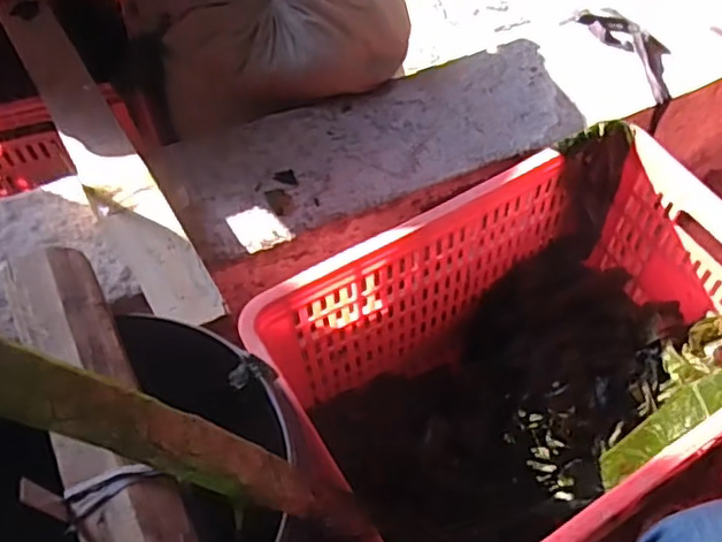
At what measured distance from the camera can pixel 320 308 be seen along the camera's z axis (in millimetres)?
705

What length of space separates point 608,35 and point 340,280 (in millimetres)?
574

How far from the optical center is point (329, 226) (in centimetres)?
78.7

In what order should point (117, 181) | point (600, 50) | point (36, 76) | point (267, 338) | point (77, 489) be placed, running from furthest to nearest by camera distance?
point (600, 50), point (36, 76), point (117, 181), point (267, 338), point (77, 489)

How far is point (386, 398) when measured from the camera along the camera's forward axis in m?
0.855

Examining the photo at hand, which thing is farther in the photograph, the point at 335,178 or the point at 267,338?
the point at 335,178

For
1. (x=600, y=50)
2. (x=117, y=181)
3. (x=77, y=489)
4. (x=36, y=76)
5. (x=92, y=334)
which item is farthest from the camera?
(x=600, y=50)

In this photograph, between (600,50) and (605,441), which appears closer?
(605,441)

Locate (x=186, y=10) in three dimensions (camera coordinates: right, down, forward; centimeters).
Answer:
(-22.1, -33.2, 92.0)

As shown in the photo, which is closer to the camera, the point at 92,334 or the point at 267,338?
the point at 92,334

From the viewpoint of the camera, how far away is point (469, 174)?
82.3 centimetres

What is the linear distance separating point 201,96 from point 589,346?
0.594m

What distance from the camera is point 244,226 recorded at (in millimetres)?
771

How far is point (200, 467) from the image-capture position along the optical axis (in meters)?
0.426

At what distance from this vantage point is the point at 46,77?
854 millimetres

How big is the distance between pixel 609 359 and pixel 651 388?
0.066 m

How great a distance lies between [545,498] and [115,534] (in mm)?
463

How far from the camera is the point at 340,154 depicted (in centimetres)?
83.4

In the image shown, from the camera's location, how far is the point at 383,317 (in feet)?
2.561

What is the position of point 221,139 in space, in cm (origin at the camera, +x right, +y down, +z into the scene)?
(-16.8, -15.8, 86.1)

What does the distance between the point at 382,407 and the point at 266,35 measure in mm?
493

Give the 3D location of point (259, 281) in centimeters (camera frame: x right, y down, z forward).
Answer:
(-11.4, 1.2, 78.8)

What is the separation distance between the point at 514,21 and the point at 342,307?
0.892 meters
